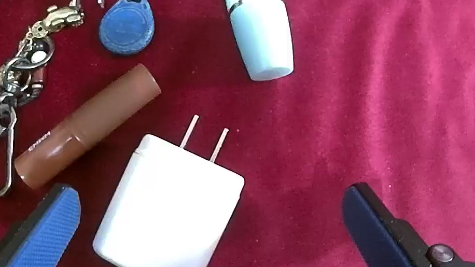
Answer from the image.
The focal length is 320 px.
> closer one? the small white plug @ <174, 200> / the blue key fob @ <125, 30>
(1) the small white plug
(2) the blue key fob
1
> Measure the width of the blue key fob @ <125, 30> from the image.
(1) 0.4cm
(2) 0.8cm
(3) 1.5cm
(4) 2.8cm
4
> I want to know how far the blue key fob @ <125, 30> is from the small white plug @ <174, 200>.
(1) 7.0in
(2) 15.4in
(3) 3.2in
3
